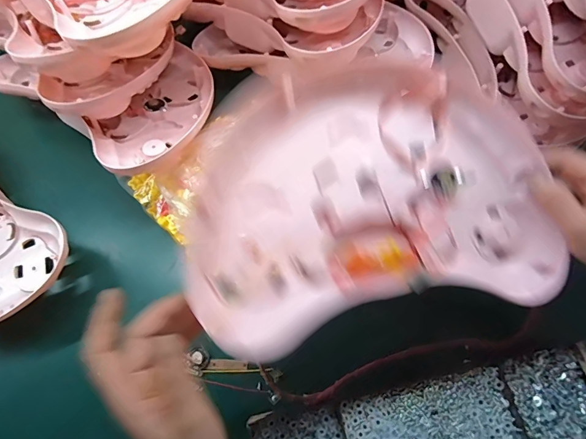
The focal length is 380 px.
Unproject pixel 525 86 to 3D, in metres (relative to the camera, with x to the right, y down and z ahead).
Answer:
(0.251, -0.142, 0.440)

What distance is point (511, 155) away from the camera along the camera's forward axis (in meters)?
0.378

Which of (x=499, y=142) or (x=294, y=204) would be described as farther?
(x=499, y=142)

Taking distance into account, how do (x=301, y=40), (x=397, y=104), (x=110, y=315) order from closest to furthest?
(x=110, y=315)
(x=397, y=104)
(x=301, y=40)

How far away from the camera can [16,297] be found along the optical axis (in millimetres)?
427

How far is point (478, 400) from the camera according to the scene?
408 mm

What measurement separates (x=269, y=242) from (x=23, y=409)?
16.36 inches

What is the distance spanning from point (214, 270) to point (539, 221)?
1.002ft

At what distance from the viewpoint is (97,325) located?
24.7 centimetres

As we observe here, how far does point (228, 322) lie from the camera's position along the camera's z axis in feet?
0.974

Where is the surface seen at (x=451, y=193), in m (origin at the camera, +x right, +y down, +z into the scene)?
(0.147, -0.022, 0.365)

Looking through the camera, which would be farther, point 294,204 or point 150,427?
point 294,204

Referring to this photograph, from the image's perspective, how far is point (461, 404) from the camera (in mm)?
408

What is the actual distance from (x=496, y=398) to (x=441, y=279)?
18.7 centimetres

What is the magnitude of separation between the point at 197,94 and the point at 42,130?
282mm

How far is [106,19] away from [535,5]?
0.473m

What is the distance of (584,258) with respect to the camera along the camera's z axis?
13.78 inches

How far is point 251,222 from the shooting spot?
0.322 meters

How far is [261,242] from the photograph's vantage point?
322 mm

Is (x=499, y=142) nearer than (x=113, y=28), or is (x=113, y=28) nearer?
(x=499, y=142)

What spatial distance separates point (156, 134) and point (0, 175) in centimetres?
26.9

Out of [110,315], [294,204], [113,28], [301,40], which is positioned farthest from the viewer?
[301,40]

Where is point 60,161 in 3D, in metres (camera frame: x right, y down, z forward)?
(-0.377, -0.092, 0.608)
